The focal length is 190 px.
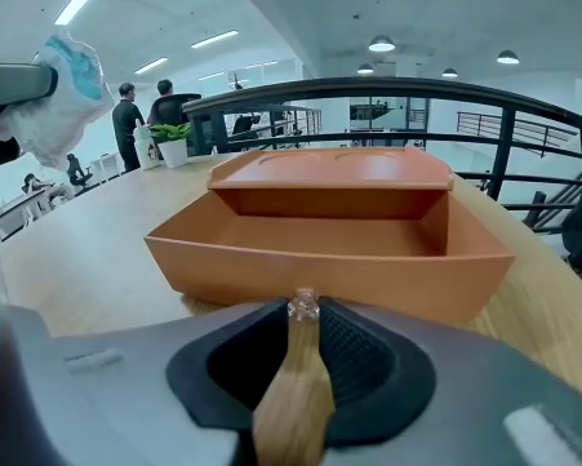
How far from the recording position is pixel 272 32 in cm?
331.7

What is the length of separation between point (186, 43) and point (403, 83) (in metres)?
6.257

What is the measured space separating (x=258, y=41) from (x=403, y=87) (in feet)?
17.437

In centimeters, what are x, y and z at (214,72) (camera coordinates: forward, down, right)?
(420.7, -440.3, -224.7)

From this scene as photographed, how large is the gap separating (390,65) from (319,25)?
2721mm

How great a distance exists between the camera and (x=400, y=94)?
600mm

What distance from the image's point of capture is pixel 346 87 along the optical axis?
2.040ft

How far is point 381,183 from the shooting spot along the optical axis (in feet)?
0.521

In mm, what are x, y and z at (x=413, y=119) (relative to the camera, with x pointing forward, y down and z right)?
(5643, -4095, 4559)

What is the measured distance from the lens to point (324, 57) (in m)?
4.521

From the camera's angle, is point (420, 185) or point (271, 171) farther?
point (271, 171)

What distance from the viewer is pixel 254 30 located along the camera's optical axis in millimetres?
3265

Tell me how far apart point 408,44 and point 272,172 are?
7156 mm

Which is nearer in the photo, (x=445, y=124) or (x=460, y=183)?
(x=460, y=183)

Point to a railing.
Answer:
(407,97)

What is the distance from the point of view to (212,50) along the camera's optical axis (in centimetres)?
371.1

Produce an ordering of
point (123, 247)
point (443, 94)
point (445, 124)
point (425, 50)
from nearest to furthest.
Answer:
point (123, 247) < point (443, 94) < point (425, 50) < point (445, 124)

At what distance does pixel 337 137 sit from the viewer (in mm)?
779

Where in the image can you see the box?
(329, 247)
